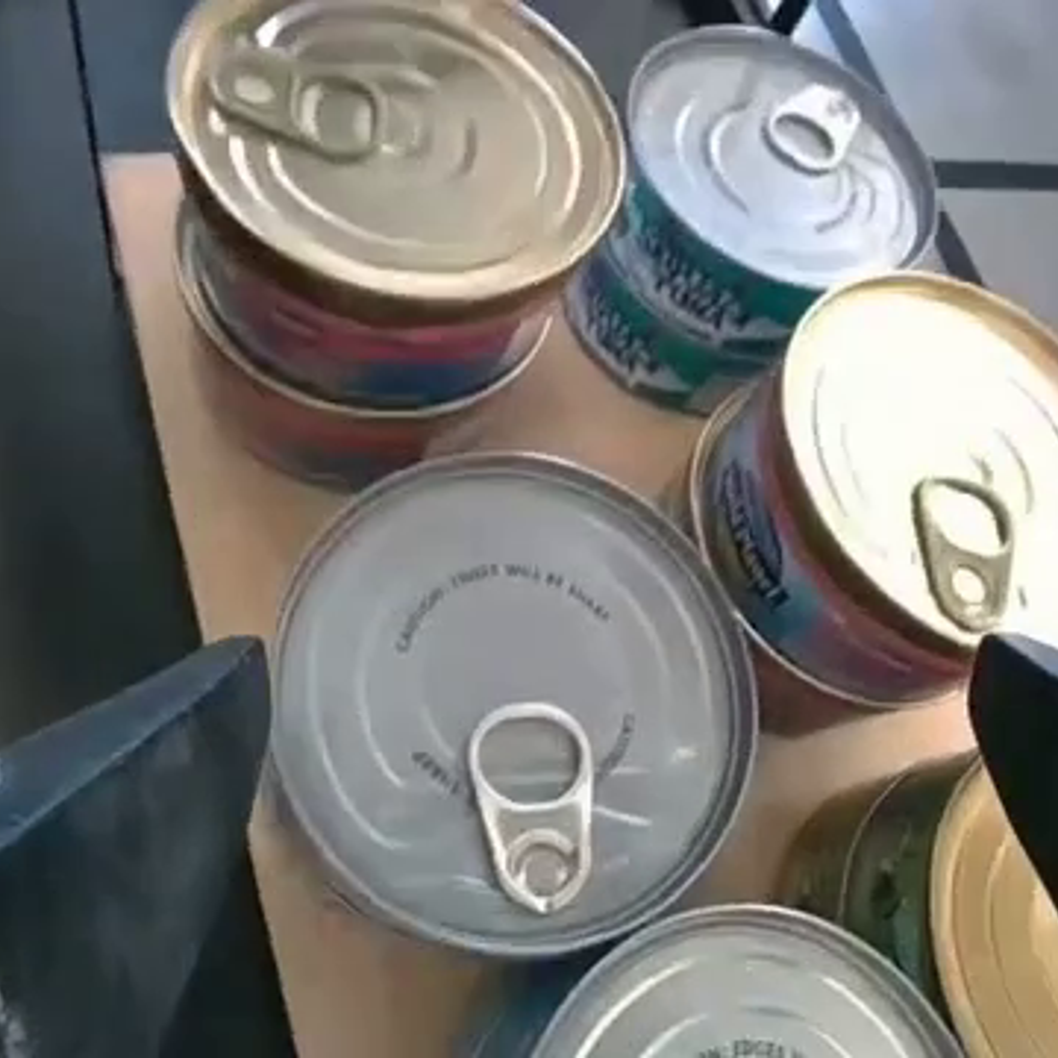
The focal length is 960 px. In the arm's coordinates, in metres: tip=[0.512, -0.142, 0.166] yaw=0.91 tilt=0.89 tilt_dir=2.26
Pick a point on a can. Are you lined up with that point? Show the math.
Can: at (515, 686)
Going straight down, the gripper lands at: (518, 804)
Error right in the image ≈ -0.001 m
Error up in the image ≈ 0.021 m
Image right, in the arm's axes = (cos(yaw), sin(yaw)) = (cos(0.91), sin(0.91)) = (0.614, 0.790)
Image up, in the arm's axes = (-sin(yaw), cos(yaw)) = (-0.790, 0.614)
Move = error right · image right + error up · image up = -0.001 · (0.614, 0.790) + 0.021 · (-0.790, 0.614) = (-0.017, 0.012) m
Goal = tip + move = (0.512, -0.142) + (-0.017, 0.012) = (0.495, -0.130) m
Length of the move = √((-0.017)² + 0.012²) = 0.021 m
Lined up (within 0.02 m)? 0.021 ≥ 0.02, so no
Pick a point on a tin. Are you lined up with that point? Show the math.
Tin: at (906, 868)
Going straight down, the gripper lands at: (518, 804)
Error right in the image ≈ 0.080 m
Error up in the image ≈ -0.005 m
Image right, in the arm's axes = (cos(yaw), sin(yaw)) = (cos(0.91), sin(0.91)) = (0.614, 0.790)
Image up, in the arm's axes = (-sin(yaw), cos(yaw)) = (-0.790, 0.614)
Move = error right · image right + error up · image up = 0.080 · (0.614, 0.790) + (-0.005) · (-0.790, 0.614) = (0.053, 0.060) m
Goal = tip + move = (0.512, -0.142) + (0.053, 0.060) = (0.565, -0.082) m
Length of the move = √(0.053² + 0.060²) = 0.080 m
Lined up (within 0.02 m)? 0.080 ≥ 0.02, so no
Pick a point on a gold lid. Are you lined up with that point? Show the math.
Gold lid: at (959, 439)
Going straight down, the gripper lands at: (518, 804)
Error right in the image ≈ 0.086 m
Error up in the image ≈ 0.074 m
Image right, in the arm's axes = (cos(yaw), sin(yaw)) = (cos(0.91), sin(0.91)) = (0.614, 0.790)
Image up, in the arm's axes = (-sin(yaw), cos(yaw)) = (-0.790, 0.614)
Move = error right · image right + error up · image up = 0.086 · (0.614, 0.790) + 0.074 · (-0.790, 0.614) = (-0.006, 0.113) m
Goal = tip + move = (0.512, -0.142) + (-0.006, 0.113) = (0.506, -0.029) m
Length of the move = √((-0.006)² + 0.113²) = 0.113 m
Lined up (within 0.02 m)? 0.113 ≥ 0.02, so no
